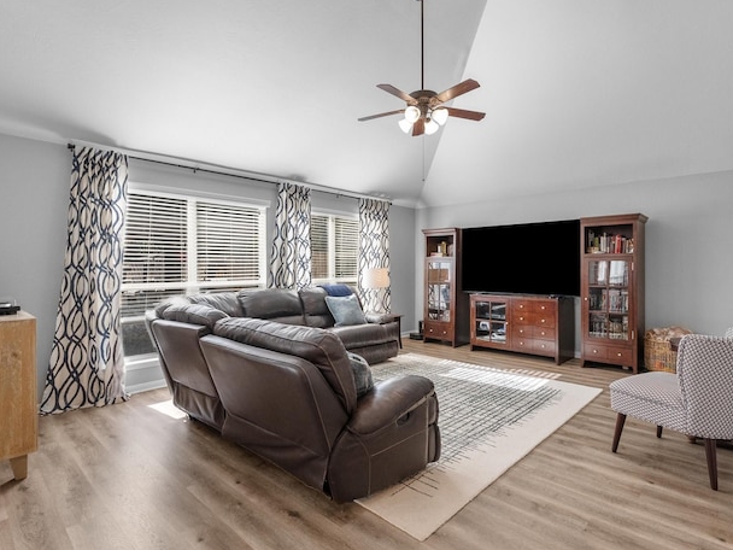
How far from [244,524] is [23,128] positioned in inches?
152

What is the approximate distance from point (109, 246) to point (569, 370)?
5.49 m

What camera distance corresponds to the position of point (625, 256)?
16.7 feet

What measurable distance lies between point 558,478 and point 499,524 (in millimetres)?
688

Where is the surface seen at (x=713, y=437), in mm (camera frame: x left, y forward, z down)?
(-2037, 2420, 953)

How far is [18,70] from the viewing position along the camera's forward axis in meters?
3.07

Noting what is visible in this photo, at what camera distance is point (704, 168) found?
492 centimetres

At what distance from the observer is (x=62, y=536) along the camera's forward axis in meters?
1.98

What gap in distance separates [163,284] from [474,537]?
4071mm

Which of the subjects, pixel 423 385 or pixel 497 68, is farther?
pixel 497 68

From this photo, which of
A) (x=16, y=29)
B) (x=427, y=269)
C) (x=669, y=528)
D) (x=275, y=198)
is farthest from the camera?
(x=427, y=269)

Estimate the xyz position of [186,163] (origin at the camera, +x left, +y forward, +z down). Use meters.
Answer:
(2.07, 4.63, -1.28)

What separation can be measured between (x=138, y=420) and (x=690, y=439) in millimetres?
4419

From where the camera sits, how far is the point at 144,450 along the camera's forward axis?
2.90m

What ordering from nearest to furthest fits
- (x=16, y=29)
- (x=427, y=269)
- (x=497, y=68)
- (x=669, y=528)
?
(x=669, y=528)
(x=16, y=29)
(x=497, y=68)
(x=427, y=269)

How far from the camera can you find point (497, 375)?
4898mm

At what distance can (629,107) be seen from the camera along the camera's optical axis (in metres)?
4.56

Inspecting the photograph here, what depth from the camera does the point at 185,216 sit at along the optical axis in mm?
4817

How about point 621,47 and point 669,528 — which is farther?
point 621,47

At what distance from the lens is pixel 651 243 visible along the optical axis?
5.32 m

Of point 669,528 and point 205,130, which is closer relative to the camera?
point 669,528

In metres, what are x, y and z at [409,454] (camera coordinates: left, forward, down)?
(-0.25, 2.41, 1.06)

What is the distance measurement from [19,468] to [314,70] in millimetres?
3873
